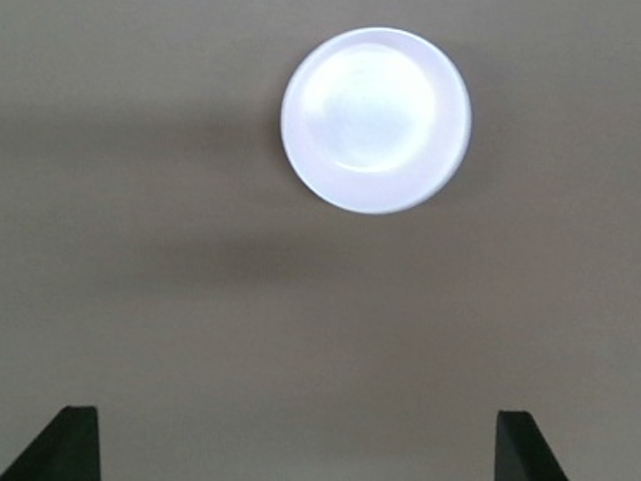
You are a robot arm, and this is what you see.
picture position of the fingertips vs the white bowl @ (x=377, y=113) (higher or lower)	Lower
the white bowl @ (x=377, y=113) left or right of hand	Right
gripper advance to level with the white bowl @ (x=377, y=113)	12.1 inches
